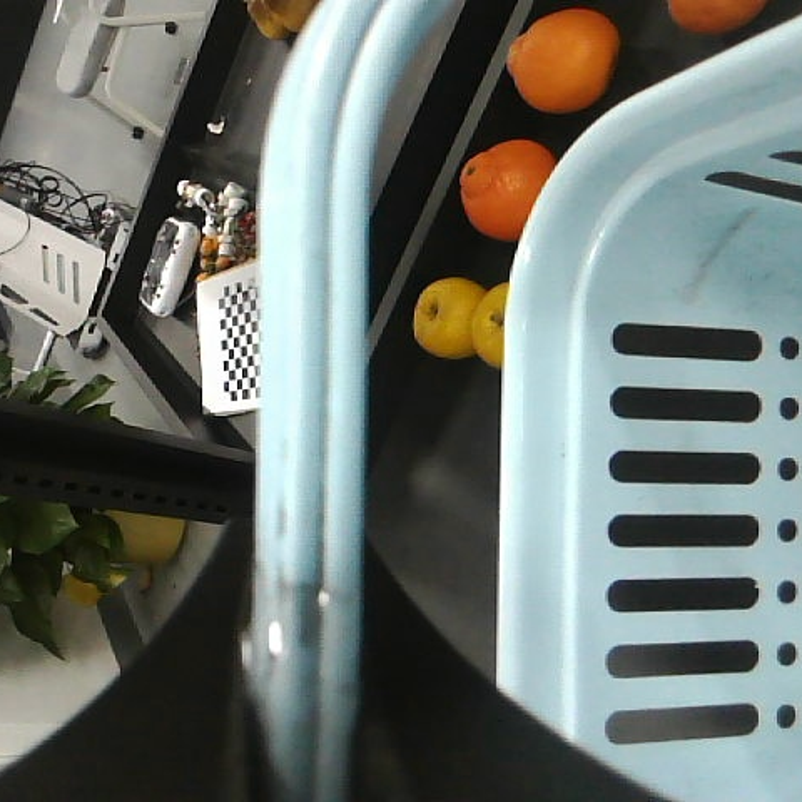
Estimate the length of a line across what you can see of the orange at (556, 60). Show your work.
Actual size ≈ 9.1 cm
Edges: (508, 60), (615, 60)
Apparent size = 615 - 508 = 107 px
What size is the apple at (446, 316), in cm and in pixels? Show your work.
Actual size ≈ 7.7 cm
Edges: (440, 357), (453, 278)
Apparent size = √((453 - 440)² + (357 - 278)²) = 80 px
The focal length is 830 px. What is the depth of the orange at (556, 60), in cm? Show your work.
Depth = focal length · actual size / apparent size = 830 · 9.1 / 107 = 70.6 cm
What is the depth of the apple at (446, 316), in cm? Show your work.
Depth = focal length · actual size / apparent size = 830 · 7.7 / 80 = 79.9 cm
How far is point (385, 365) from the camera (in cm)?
88.1
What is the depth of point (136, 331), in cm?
151.5
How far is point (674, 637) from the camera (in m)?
0.218
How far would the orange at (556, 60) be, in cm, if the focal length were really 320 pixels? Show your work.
Depth = focal length · actual size / apparent size = 320 · 9.1 / 107 = 27.2 cm
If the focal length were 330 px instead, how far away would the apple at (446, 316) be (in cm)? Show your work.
Depth = focal length · actual size / apparent size = 330 · 7.7 / 80 = 31.8 cm
